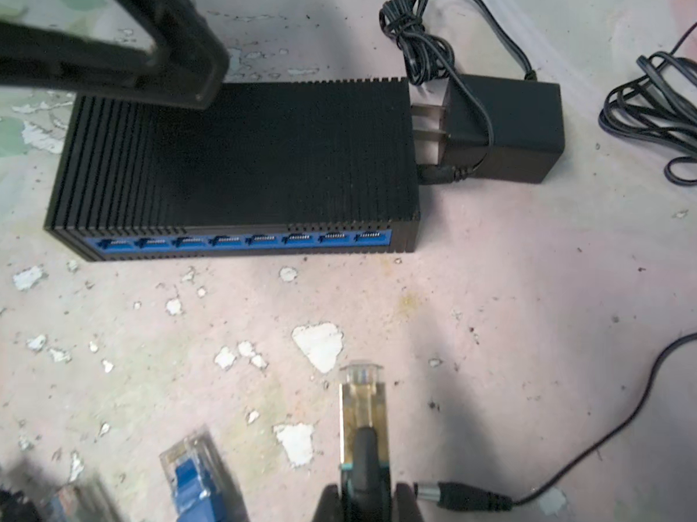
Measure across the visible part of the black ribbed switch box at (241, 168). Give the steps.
True size ≈ 13.9 cm
Opposite edges: (57, 174), (415, 164)
Apparent size = √((415 − 57)² + (174 − 164)²) = 358 px
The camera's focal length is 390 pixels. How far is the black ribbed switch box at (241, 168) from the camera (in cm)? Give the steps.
Distance from the camera = focal length × true size ÷ apparent size = 390 × 13.9 ÷ 358 = 15.1 cm
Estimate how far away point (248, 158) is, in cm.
15.7
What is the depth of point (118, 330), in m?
0.16
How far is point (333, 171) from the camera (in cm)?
15.6
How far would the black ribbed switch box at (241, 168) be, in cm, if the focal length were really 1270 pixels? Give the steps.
Distance from the camera = focal length × true size ÷ apparent size = 1270 × 13.9 ÷ 358 = 49.3 cm
